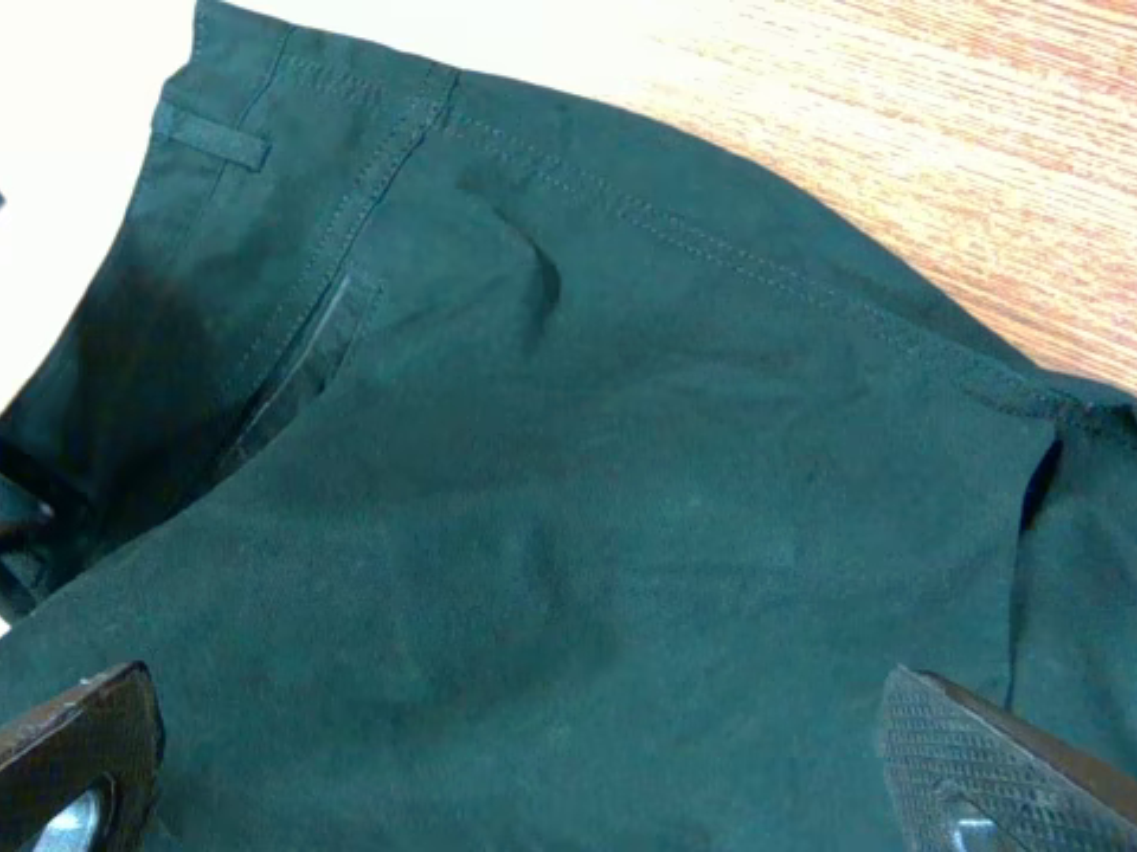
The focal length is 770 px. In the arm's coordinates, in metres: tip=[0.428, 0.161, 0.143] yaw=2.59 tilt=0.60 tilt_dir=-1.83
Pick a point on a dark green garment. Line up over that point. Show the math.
Dark green garment: pixel (567, 462)
Spot straight below the gripper: (627, 604)
Offset right in the image ≈ -0.019 m
Offset up in the image ≈ 0.045 m
Image right, in the arm's axes = (cos(yaw), sin(yaw)) = (cos(2.59), sin(2.59)) = (-0.852, 0.524)
Image up, in the arm's axes = (-sin(yaw), cos(yaw)) = (-0.524, -0.852)
Move = offset right × image right + offset up × image up = -0.019 × (-0.852, 0.524) + 0.045 × (-0.524, -0.852) = (-0.007, -0.048) m
New position = tip + move = (0.428, 0.161) + (-0.007, -0.048) = (0.421, 0.113) m
Length of the move = √((-0.007)² + (-0.048)²) = 0.049 m
Lined up before moving (within 0.02 m)? 0.049 ≥ 0.02, so no
